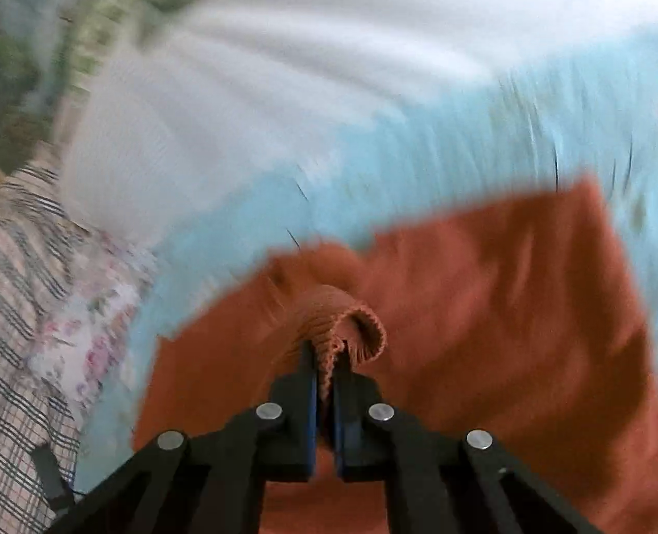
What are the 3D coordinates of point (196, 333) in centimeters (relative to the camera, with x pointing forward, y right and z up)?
(36.6, -16.5, -8.3)

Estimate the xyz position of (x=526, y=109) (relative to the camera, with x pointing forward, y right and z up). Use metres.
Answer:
(0.227, 0.185, 0.147)

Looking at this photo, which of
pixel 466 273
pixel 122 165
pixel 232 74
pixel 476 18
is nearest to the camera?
pixel 466 273

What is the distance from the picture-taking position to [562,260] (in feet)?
0.48

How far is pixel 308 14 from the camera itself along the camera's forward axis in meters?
0.27

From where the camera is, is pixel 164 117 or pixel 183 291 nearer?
pixel 164 117

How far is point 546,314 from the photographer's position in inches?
5.72

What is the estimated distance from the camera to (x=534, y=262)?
0.16 m

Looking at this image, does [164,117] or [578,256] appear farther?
[164,117]

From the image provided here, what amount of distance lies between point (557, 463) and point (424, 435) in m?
0.11

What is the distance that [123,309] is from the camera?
56.7cm

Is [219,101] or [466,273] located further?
[219,101]

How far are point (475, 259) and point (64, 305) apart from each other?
0.79 m

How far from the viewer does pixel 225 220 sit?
477 millimetres

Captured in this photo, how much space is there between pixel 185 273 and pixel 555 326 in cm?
50.0

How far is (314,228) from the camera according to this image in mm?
340

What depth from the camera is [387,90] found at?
0.33 m

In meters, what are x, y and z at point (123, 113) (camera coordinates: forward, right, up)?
(0.375, -0.315, 0.239)

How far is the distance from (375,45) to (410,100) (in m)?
0.08

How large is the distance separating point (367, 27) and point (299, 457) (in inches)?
14.64

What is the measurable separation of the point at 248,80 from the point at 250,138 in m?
0.09

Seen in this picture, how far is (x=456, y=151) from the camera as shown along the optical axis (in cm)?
26.6

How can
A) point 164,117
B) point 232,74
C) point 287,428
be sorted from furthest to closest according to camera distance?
point 164,117 → point 232,74 → point 287,428
